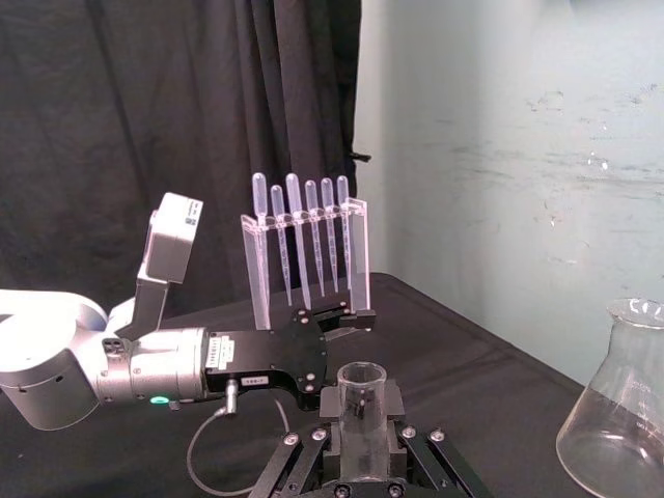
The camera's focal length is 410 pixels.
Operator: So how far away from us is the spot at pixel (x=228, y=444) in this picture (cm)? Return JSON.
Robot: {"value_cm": 40.7}
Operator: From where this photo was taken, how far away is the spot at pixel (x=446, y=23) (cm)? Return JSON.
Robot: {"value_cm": 91.8}
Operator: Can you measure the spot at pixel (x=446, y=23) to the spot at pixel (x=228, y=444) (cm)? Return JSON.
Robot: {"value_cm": 95.0}
